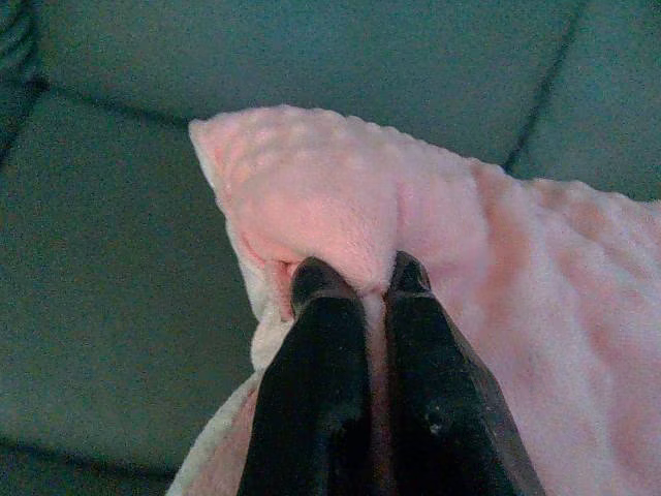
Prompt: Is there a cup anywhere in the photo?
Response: No, there's no cup in view.

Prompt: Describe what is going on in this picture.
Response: Two black gripper fingers reach in from the bottom and pinch a fold of soft pink fabric with a bumpy texture. The fabric lies across a dark grey-green surface with seams, which looks like a cushioned seat. The picture is dim and grainy.

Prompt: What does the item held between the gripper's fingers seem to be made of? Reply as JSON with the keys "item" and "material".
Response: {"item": "pink blanket or cloth", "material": "soft, plush fabric"}

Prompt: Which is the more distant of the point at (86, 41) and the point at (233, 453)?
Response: The point at (86, 41) is further.

